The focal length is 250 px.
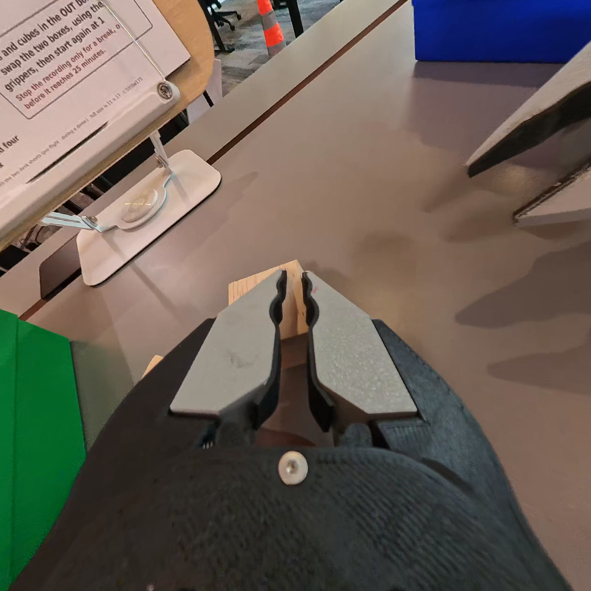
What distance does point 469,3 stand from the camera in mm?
237

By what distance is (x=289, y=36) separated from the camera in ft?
9.270

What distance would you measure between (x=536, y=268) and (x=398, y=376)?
151 millimetres

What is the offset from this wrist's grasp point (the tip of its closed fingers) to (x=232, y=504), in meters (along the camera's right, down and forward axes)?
(-0.011, 0.052, -0.108)

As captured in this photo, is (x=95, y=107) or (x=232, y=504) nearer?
(x=232, y=504)

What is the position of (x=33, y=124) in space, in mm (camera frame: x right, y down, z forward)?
(-207, -135, 196)

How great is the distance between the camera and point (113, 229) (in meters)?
0.361

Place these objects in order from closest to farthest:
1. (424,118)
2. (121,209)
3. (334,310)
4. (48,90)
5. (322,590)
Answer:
(322,590) → (334,310) → (48,90) → (424,118) → (121,209)

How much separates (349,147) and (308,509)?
313mm

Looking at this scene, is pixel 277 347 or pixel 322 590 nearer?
pixel 322 590

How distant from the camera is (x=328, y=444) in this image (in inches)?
5.85

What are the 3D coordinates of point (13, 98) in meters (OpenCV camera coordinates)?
(-0.213, -0.149, 0.188)

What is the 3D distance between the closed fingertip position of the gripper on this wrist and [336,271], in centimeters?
6.2

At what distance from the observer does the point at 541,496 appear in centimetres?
11.1

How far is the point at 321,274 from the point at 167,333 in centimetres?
15.5

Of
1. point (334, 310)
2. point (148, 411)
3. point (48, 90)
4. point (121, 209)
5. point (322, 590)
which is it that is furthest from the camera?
point (121, 209)

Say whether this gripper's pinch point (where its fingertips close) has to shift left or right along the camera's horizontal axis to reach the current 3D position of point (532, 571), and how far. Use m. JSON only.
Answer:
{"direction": "right", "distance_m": 0.039}

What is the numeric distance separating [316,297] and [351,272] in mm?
101

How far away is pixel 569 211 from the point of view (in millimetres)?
82

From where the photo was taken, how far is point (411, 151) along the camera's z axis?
24.0cm

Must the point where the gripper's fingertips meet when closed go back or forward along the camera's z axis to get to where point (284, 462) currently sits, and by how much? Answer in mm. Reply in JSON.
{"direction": "back", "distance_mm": 101}

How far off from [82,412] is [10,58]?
0.282m

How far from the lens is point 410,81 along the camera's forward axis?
0.294 m

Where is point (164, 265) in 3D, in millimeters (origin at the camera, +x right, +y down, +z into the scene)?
(-152, -35, 287)

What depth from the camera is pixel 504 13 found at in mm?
226

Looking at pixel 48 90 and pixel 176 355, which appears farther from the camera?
pixel 48 90

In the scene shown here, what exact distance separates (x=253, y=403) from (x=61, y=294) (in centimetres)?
40.5
